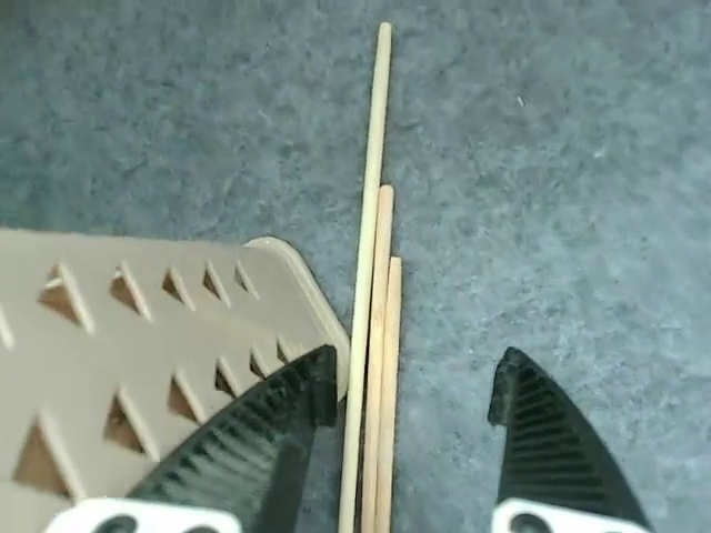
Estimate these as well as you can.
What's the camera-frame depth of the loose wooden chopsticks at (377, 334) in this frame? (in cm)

18.7 cm.

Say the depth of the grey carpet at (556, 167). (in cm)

17.1 cm.

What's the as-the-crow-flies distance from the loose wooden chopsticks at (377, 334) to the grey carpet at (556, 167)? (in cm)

8.6 cm.

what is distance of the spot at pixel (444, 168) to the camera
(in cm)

18.3 cm.

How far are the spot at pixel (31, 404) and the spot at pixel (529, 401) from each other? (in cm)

9.2 cm.

